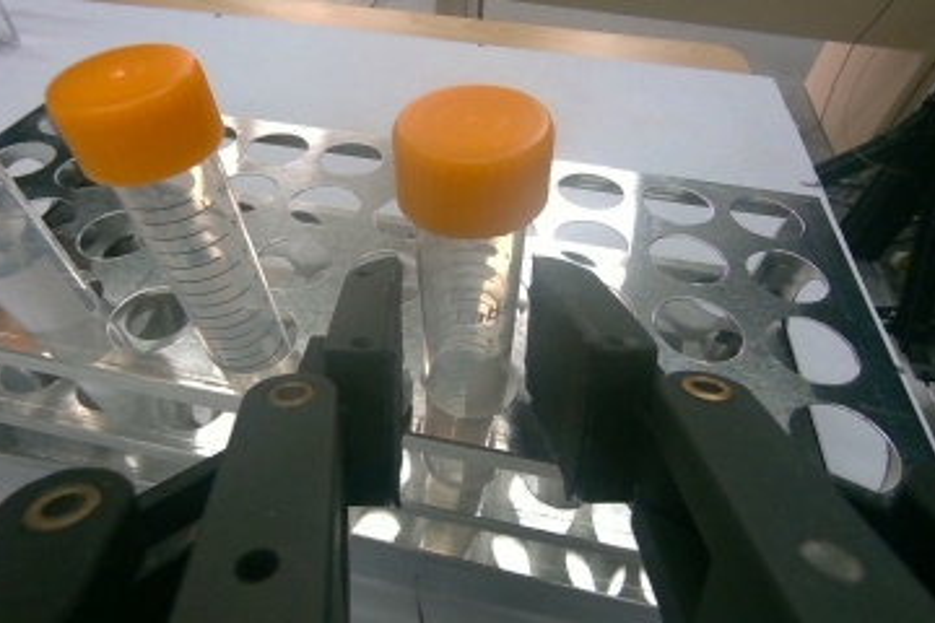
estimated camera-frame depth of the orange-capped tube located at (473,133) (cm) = 6.4
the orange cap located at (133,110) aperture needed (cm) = 2.0
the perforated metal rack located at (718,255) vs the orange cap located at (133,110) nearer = orange cap
